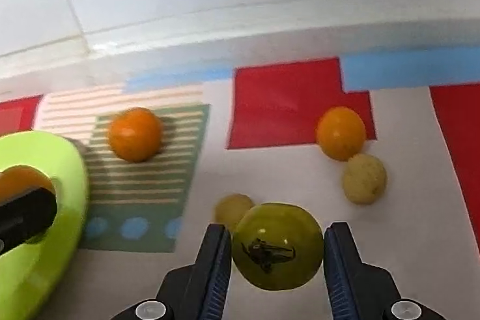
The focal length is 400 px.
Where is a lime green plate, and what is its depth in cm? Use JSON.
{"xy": [27, 274], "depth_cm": 20.6}
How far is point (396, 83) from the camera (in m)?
0.298
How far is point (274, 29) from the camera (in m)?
0.322
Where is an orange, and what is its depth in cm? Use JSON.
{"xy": [135, 132], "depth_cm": 27.2}
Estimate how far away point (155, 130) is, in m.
0.281
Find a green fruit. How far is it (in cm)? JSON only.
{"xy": [276, 244], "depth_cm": 11.3}
